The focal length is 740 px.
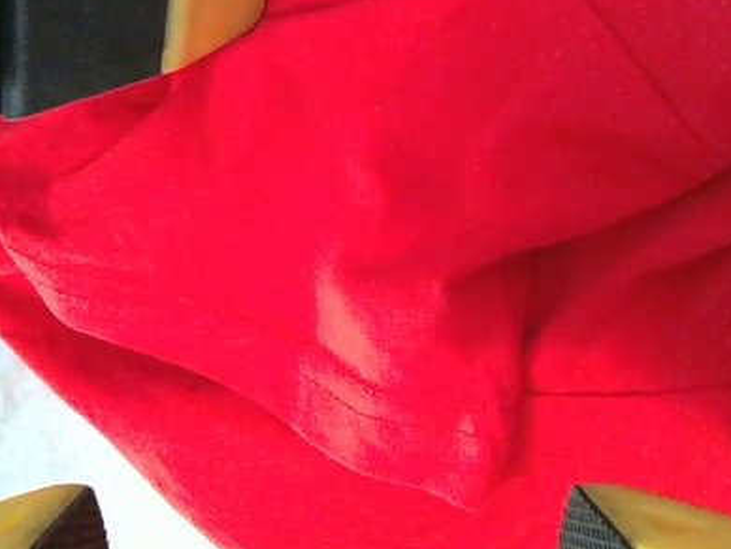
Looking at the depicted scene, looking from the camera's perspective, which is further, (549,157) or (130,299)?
(130,299)

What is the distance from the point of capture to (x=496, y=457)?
155 mm

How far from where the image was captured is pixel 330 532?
177 mm

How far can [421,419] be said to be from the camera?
0.157m

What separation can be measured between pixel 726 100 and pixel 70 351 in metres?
0.181

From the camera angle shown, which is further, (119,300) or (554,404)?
(119,300)

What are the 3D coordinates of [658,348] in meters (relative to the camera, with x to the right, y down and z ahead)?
(0.056, 0.014, 0.145)

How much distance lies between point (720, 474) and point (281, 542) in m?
0.099

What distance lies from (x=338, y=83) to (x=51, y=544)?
0.379 feet

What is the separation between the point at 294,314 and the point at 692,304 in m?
0.084

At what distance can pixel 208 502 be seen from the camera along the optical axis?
0.190m

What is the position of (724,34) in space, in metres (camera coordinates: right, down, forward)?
(0.064, -0.043, 0.133)

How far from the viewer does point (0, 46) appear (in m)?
0.147

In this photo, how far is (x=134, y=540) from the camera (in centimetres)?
22.6

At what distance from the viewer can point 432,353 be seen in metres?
0.154

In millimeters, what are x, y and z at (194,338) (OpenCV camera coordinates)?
(-43, 16, 185)

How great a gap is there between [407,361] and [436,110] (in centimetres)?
5.3

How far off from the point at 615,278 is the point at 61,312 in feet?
0.457

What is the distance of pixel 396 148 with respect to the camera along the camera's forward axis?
158mm

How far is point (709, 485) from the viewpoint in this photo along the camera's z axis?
140mm

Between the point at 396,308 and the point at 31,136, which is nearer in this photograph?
the point at 396,308
